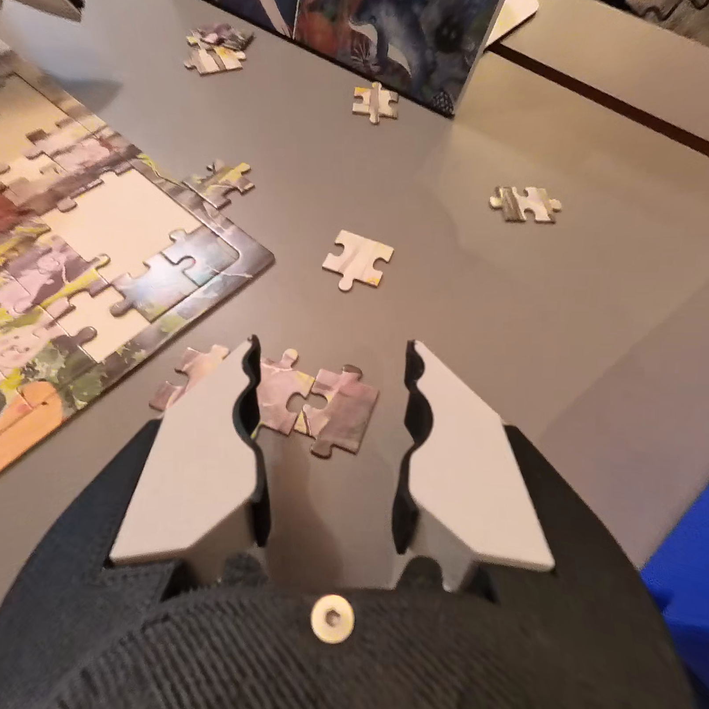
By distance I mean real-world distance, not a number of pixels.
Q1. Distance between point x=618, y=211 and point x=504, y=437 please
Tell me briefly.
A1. Somewhere around 251 millimetres.

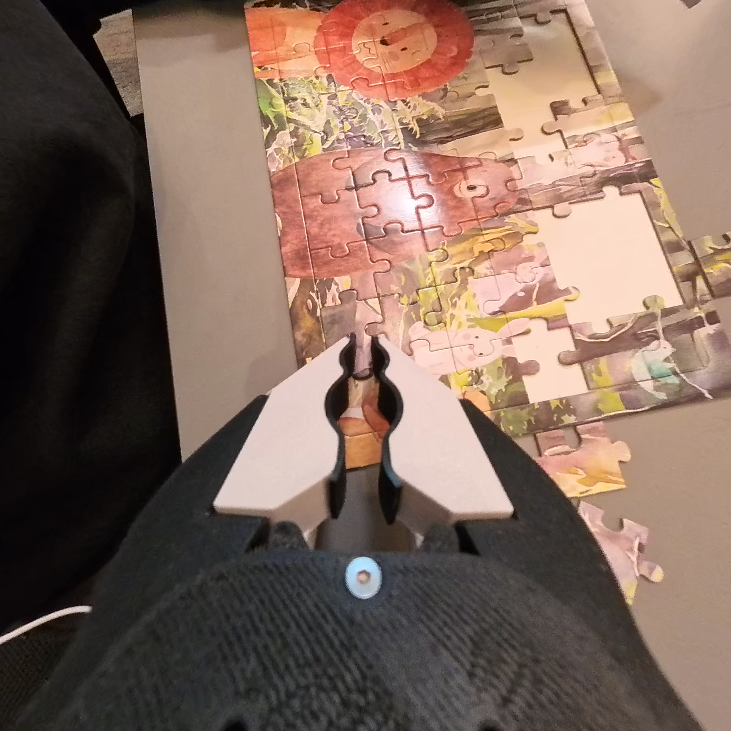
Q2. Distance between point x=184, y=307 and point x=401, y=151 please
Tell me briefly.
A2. Somewhere around 153 millimetres.

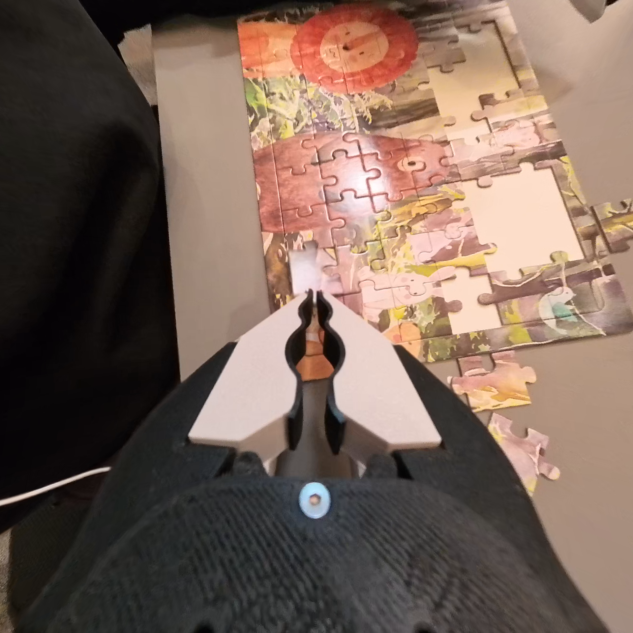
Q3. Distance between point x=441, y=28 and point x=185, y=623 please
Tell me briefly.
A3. Somewhere around 345 millimetres.

